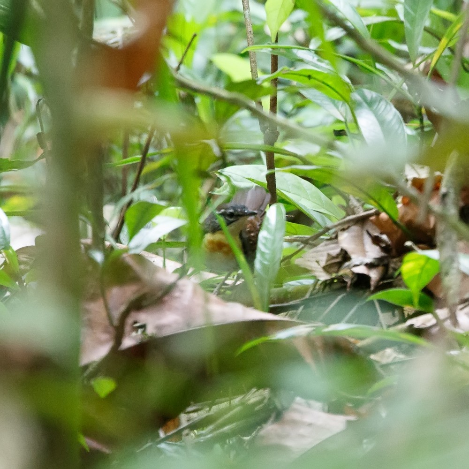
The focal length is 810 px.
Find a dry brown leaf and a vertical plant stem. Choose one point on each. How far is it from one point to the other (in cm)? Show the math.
Dry brown leaf: pixel (155, 309), depth ≈ 53.9 cm
Vertical plant stem: pixel (450, 234), depth ≈ 54.1 cm
Difference across the image ≈ 20.4 cm
Depth difference = 54.1 - 53.9 = 0.2 cm
Straight-line distance = √(difference across the image² + depth difference²) = √(20.4² + 0.2²) = 20.4 cm
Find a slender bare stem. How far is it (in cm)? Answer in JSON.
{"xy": [134, 184], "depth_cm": 73.9}
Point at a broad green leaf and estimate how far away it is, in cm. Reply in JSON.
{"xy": [339, 332], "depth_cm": 48.8}
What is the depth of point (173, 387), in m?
0.51
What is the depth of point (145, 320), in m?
0.53
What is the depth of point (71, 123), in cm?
36.1
